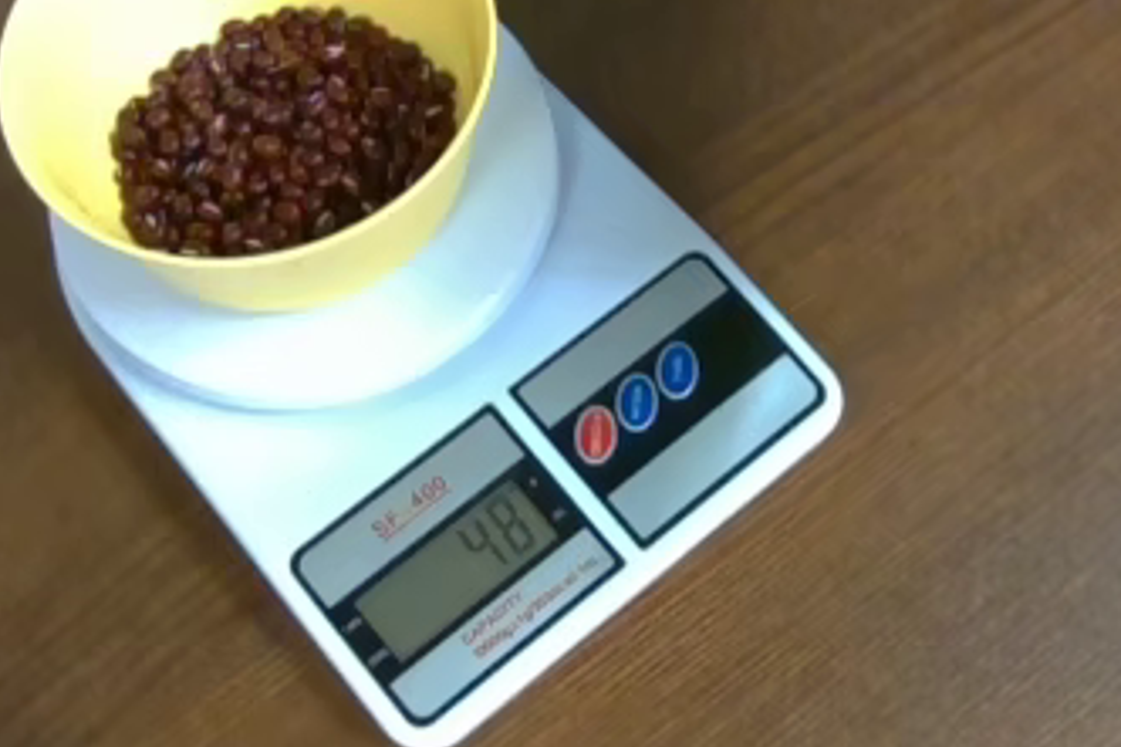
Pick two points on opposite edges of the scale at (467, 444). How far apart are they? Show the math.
Physical size: about 15.1 cm
Opposite edges: (218, 512), (647, 178)
Size in the image = sqrt((647 - 218)^2 + (512 - 178)^2) = 544 px
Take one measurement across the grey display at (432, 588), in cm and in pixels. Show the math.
Physical size: about 5.2 cm
Opposite edges: (375, 633), (534, 508)
Size in the image = sqrt((534 - 375)^2 + (633 - 508)^2) = 202 px
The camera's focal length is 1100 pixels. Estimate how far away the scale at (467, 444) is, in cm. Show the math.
Depth = focal length * physical size / size in the image = 1100 * 15.1 / 544 = 30.5 cm
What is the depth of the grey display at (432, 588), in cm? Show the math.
Depth = focal length * physical size / size in the image = 1100 * 5.2 / 202 = 28.3 cm
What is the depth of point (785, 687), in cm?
28.8
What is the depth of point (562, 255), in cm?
30.6
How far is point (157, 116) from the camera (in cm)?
29.7
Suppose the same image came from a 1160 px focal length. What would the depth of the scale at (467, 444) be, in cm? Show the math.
Depth = focal length * physical size / size in the image = 1160 * 15.1 / 544 = 32.2 cm
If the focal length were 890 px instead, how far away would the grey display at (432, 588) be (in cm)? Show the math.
Depth = focal length * physical size / size in the image = 890 * 5.2 / 202 = 22.9 cm
